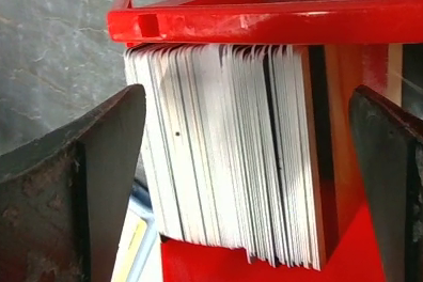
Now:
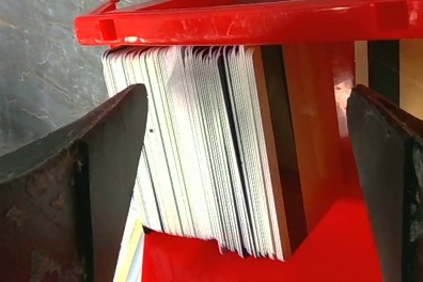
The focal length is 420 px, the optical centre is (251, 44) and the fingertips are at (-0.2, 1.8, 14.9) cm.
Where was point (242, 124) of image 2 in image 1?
[284, 127]
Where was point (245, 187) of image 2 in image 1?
[282, 193]
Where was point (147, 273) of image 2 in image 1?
out of view
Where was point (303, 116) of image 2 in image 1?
[339, 120]
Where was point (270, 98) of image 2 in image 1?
[314, 101]
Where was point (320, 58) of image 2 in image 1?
[353, 59]
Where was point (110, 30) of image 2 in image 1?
[150, 26]
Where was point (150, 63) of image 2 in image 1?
[181, 62]
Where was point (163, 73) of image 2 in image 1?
[196, 72]
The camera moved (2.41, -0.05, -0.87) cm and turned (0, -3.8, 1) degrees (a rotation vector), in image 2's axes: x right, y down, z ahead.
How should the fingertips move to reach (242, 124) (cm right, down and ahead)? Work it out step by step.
Match in image 1: (284, 127)
Lens distortion: small
Corrected for the turn = (284, 127) rotated by (0, 3.8, -1) degrees = (314, 127)
Parallax in x = 314 - 242 = 72 px
Pixels from centre = 314 - 251 = 63 px
Depth = (focal length × move right - pixels from centre × move ahead) / parallax = (420 × 2.41 - 63 × (-0.87)) / 72 = (1012.2 - (-54.81)) / 72 = 1067.01 / 72 = 14.8 cm
Right of the camera = (x - centre x) × depth / focal length = (242 - 251) × 14.8 / 420 = -0.3 cm
Down from the camera = (y - centre y) × depth / focal length = (124 - 44) × 14.8 / 420 = 2.8 cm
Offset = (right, down, depth) - fingertips = (-0.3, 2.8, 14.8) - (-0.2, 1.8, 14.9) = (-0.1, 1.0, -0.1) cm
Would the fingertips close on that exact spot? yes
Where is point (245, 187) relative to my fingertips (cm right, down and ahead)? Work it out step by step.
Match in image 1: (282, 193)
Lens distortion: small
Corrected for the turn = (282, 193) rotated by (0, 3.8, -1) degrees = (313, 193)
Parallax in x = 313 - 245 = 68 px
Pixels from centre = 313 - 251 = 62 px
Depth = (focal length × move right - pixels from centre × move ahead) / parallax = (420 × 2.41 - 62 × (-0.87)) / 68 = (1012.2 - (-53.94)) / 68 = 1066.14 / 68 = 15.7 cm
Right of the camera = (x - centre x) × depth / focal length = (245 - 251) × 15.7 / 420 = -0.2 cm
Down from the camera = (y - centre y) × depth / focal length = (187 - 44) × 15.7 / 420 = 5.3 cm
Offset = (right, down, depth) - fingertips = (-0.2, 5.3, 15.7) - (-0.2, 1.8, 14.9) = (0.0, 3.5, 0.8) cm
Would the fingertips close on that exact spot? no
